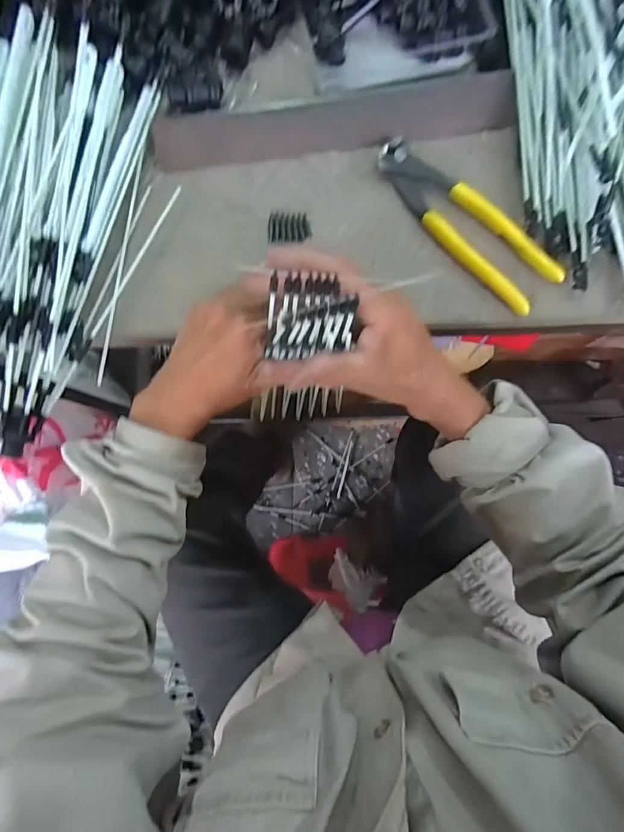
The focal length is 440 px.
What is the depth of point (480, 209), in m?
0.327
